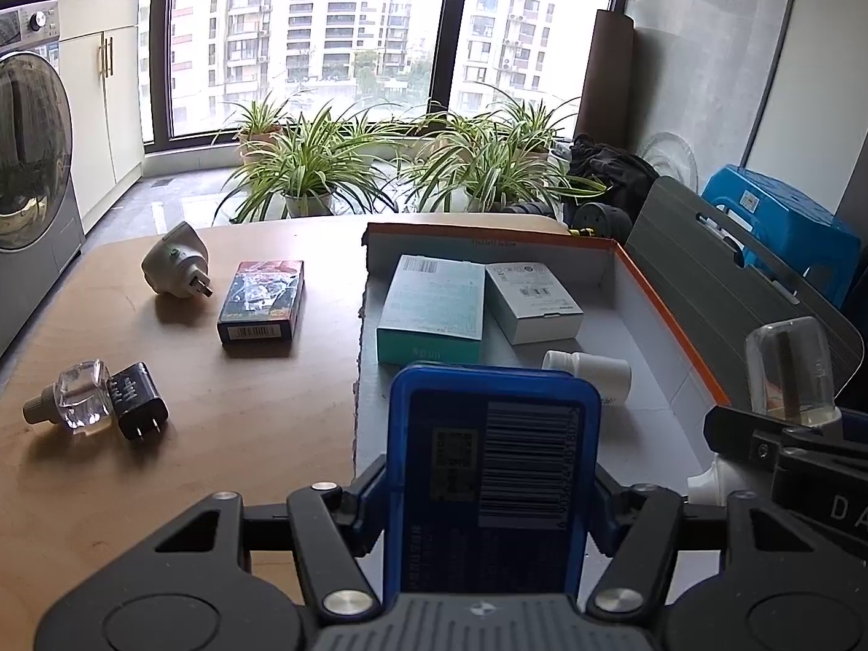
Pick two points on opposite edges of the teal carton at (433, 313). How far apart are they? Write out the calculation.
Actual size ~ 6.9 cm
Opposite edges: (382, 309), (483, 318)
Size in pixels = sqrt((483 - 382)**2 + (318 - 309)**2) = 101 px
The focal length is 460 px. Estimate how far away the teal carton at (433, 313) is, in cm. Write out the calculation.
Distance = focal length * actual size / size in pixels = 460 * 6.9 / 101 = 31.4 cm
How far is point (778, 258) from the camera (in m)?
0.639
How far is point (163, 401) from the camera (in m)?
0.236
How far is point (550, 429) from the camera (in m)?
0.117
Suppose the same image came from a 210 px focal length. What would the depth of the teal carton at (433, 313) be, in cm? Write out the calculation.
Distance = focal length * actual size / size in pixels = 210 * 6.9 / 101 = 14.3 cm
